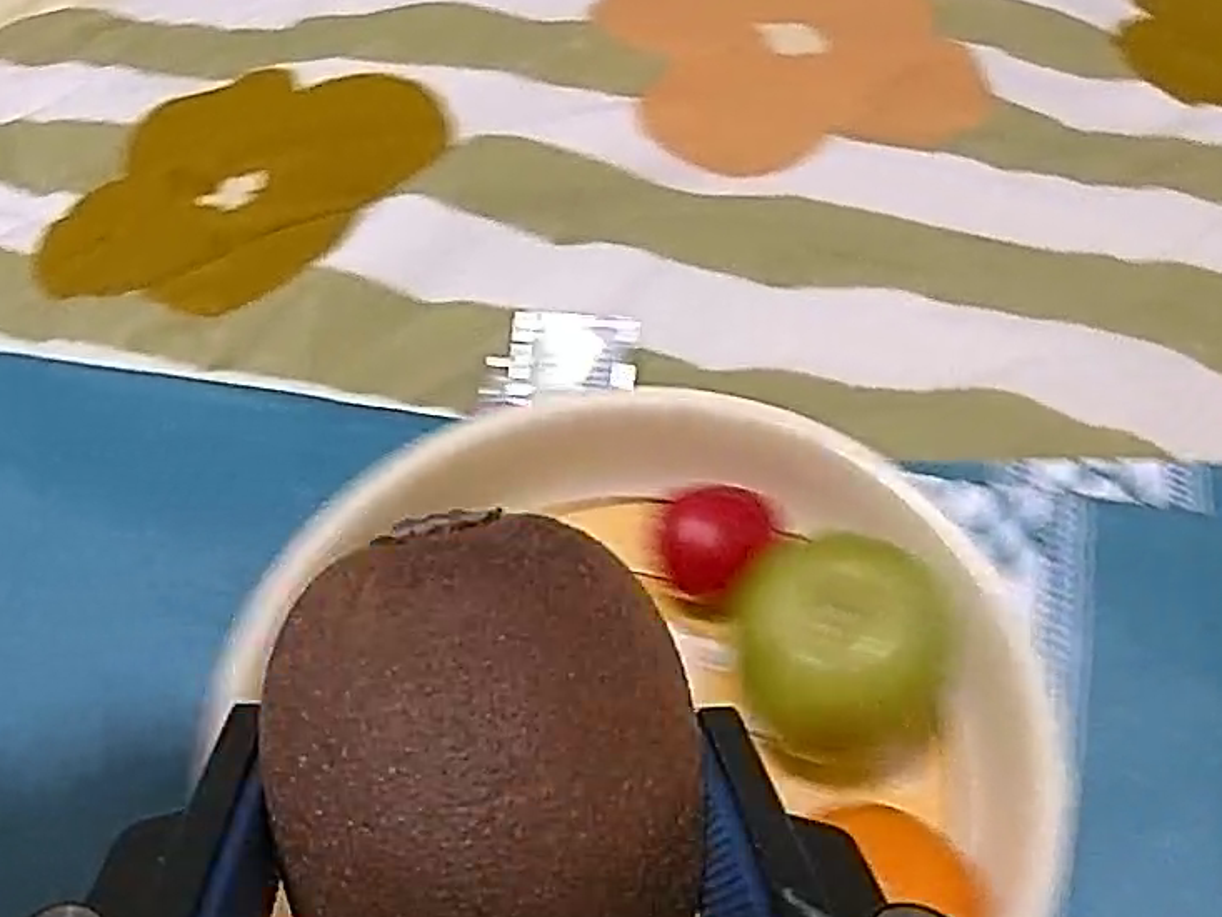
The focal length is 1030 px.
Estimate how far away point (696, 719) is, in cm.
10.7
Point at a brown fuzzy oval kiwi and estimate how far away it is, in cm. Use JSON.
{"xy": [479, 727], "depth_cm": 9.6}
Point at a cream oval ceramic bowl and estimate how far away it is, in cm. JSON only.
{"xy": [997, 787], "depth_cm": 21.4}
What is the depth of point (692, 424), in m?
0.27
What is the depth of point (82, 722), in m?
0.28
